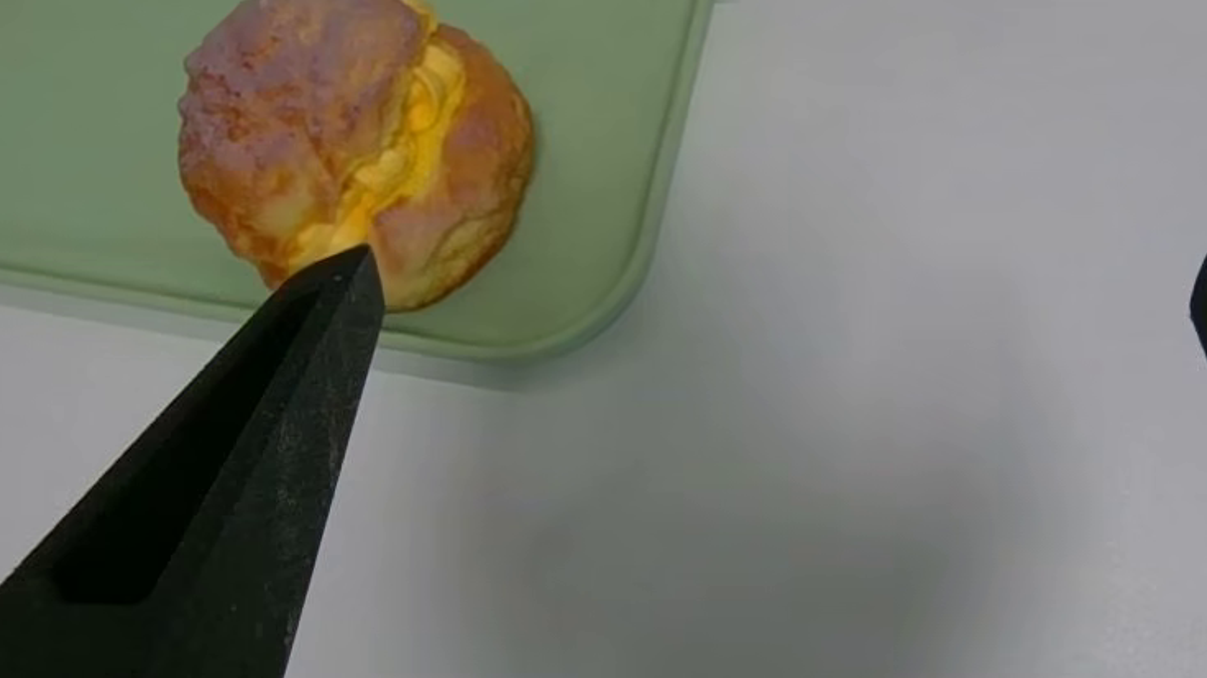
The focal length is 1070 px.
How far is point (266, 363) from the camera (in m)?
0.097
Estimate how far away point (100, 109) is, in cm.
29.7
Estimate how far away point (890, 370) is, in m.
0.238
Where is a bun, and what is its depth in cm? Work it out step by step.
Pixel: (358, 140)
Endpoints: (227, 17), (478, 268)
Span in the image = sqrt((478 - 227)^2 + (268 - 17)^2) = 355 px
Real span ≈ 7.5 cm
Distance from the camera = focal length * real span / span in the image = 1070 * 7.5 / 355 = 22.6 cm
